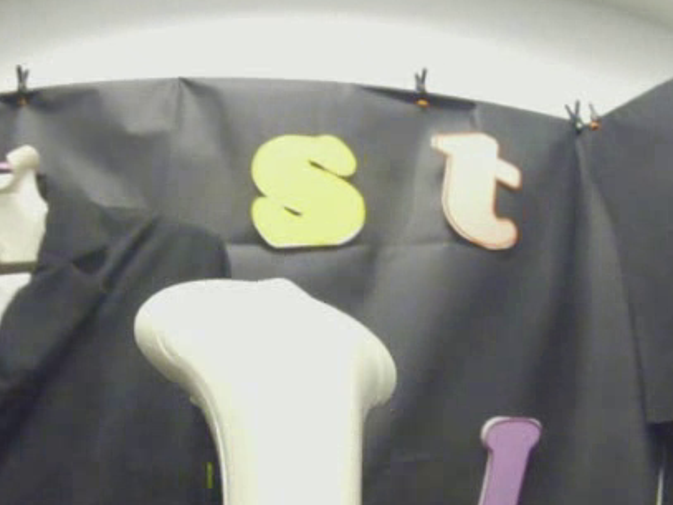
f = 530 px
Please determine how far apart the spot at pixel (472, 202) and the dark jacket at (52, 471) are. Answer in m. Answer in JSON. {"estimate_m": 0.870}
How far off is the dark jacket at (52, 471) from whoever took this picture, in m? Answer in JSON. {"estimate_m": 0.293}
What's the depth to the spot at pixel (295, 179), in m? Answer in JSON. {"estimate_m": 0.924}
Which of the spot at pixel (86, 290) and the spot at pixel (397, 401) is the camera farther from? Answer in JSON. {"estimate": "spot at pixel (397, 401)"}
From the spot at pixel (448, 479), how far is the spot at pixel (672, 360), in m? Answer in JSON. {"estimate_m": 0.500}
